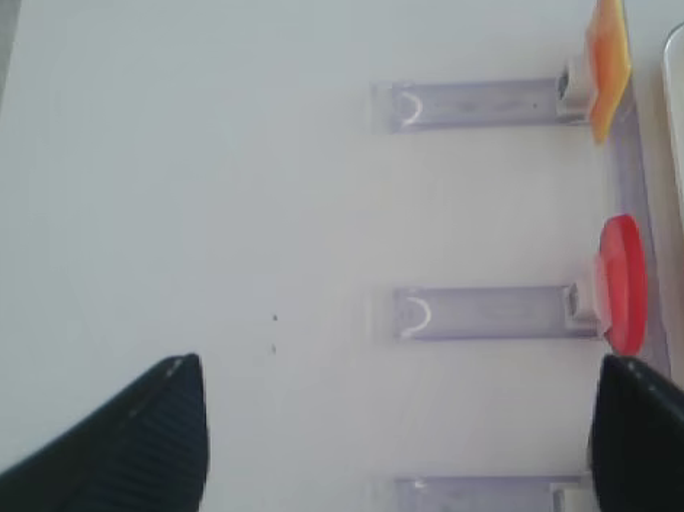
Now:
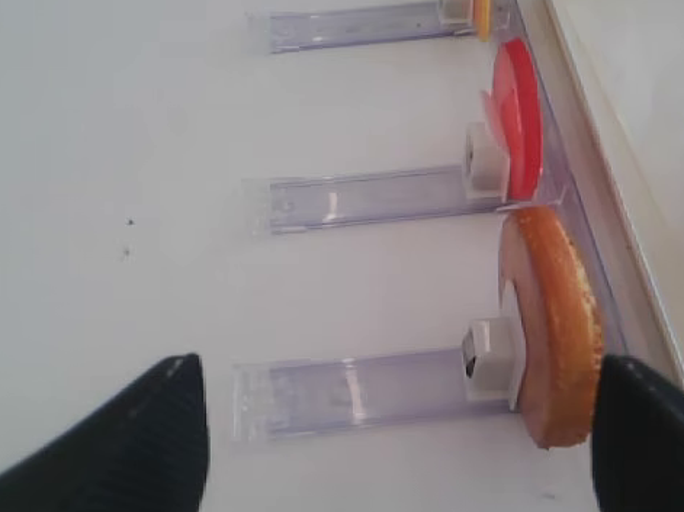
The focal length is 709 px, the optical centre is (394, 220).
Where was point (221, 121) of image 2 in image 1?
[347, 211]
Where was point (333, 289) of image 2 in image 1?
[446, 405]
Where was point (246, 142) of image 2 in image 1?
[370, 239]
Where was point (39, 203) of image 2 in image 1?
[195, 290]
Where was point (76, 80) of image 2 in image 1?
[213, 151]
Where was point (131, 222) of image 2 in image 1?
[274, 318]
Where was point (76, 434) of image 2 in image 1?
on the gripper
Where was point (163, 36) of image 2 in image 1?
[290, 102]
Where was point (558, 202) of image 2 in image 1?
[649, 337]
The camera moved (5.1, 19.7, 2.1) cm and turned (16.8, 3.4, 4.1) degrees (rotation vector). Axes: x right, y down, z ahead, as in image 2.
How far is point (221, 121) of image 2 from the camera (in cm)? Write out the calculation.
Match in image 1: (347, 211)
Lens distortion: small
Corrected for the turn = (347, 211) rotated by (-16.8, -3.4, -4.1) degrees = (309, 430)
Shift in y = 430 - 121 = 309 px
Pixels from centre = 430 - 220 = 210 px
Depth = (focal length · move down - pixels from centre · move ahead) / shift = (709 · 19.7 - 210 · 2.1) / 309 = (13967.3 - 441) / 309 = 13526.3 / 309 = 43.8 cm
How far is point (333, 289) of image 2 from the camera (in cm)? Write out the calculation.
Match in image 1: (446, 405)
Lens distortion: small
Corrected for the turn = (446, 405) rotated by (-16.8, -3.4, -4.1) degrees = (431, 648)
Shift in y = 648 - 289 = 359 px
Pixels from centre = 648 - 220 = 428 px
Depth = (focal length · move down - pixels from centre · move ahead) / shift = (709 · 19.7 - 428 · 2.1) / 359 = (13967.3 - 898.8) / 359 = 13068.5 / 359 = 36.4 cm
